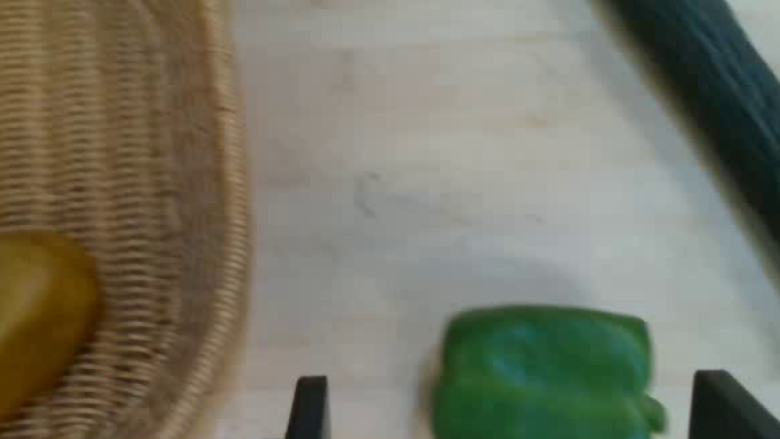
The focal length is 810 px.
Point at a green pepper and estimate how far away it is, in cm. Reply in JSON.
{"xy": [548, 397], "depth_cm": 29.7}
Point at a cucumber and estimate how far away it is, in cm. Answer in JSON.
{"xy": [704, 57], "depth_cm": 35.1}
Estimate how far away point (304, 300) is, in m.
0.36
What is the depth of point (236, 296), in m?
0.29
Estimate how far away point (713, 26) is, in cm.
35.3
